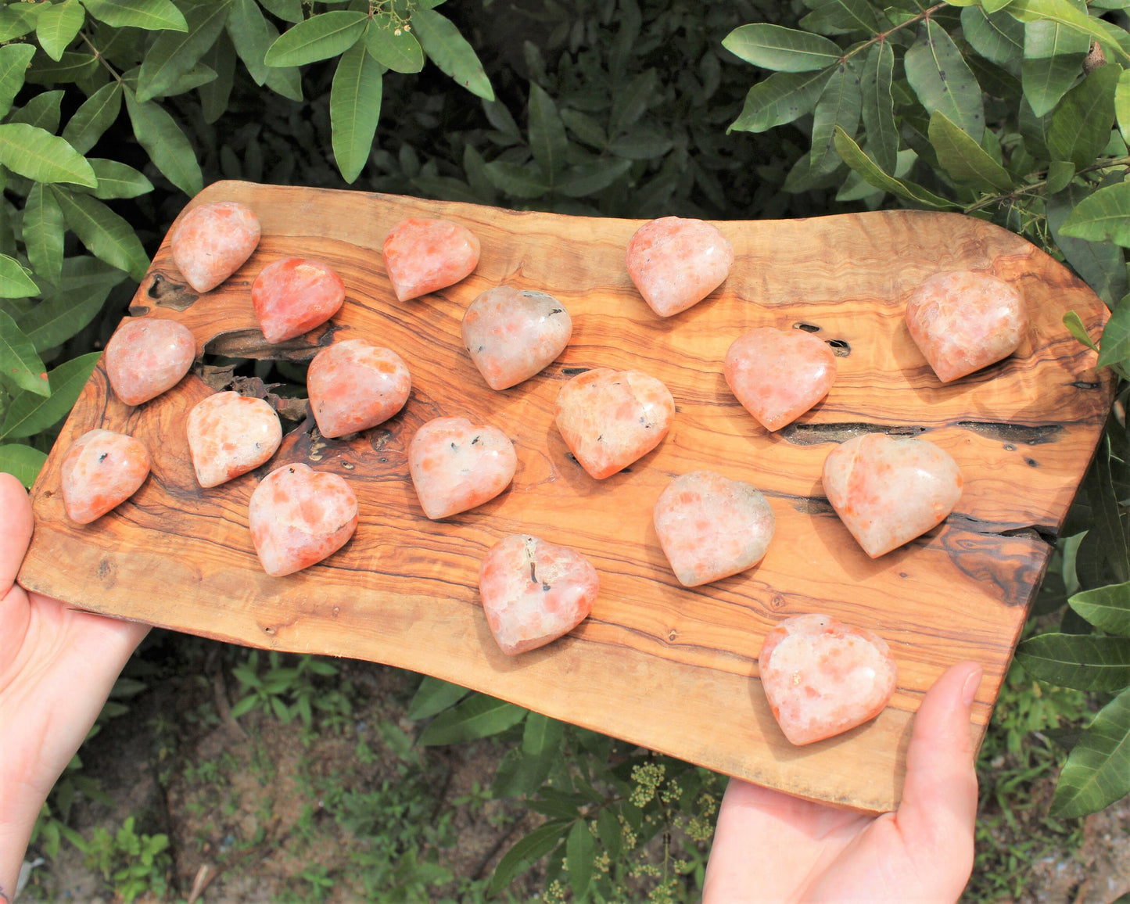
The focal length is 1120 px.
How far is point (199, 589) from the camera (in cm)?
44.6
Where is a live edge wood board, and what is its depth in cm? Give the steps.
Location: (637, 609)
Edge pixels: (36, 482), (1081, 475)
Size in the image = √((1081 − 36)² + (482 − 475)²) = 1045 px
Physical size ≈ 40.7 cm
Depth = focal length × physical size ÷ size in the image = 1120 × 40.7 ÷ 1045 = 43.6 cm
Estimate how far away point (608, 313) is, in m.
0.470
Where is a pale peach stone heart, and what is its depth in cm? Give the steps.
Location: (891, 488)
Edge pixels: (824, 488), (960, 488)
Size in the image = 960 − 824 = 136 px
Physical size ≈ 4.9 cm
Depth = focal length × physical size ÷ size in the image = 1120 × 4.9 ÷ 136 = 40.4 cm
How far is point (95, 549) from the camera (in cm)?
46.2
